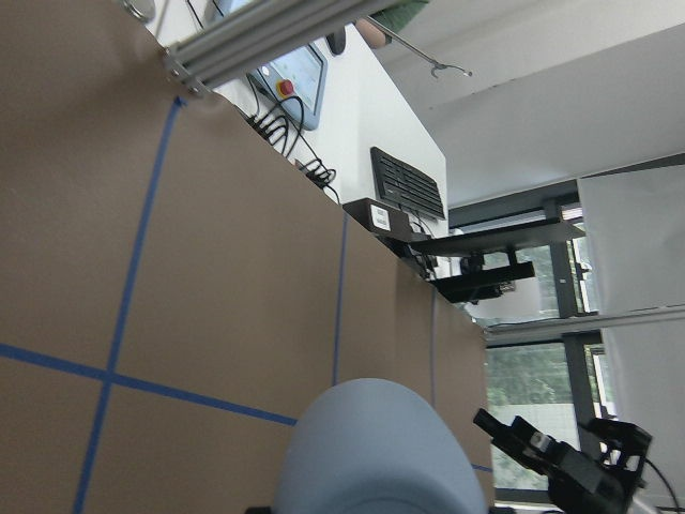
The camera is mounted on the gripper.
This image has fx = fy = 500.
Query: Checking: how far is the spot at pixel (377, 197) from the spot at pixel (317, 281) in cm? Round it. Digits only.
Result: 51
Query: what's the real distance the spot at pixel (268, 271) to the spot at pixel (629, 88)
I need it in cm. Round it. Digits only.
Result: 225
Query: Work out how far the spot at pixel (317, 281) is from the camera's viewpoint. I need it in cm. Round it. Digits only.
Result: 82
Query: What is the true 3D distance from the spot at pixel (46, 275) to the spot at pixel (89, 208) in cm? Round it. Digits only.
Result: 8
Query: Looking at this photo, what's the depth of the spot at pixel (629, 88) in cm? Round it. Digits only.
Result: 227
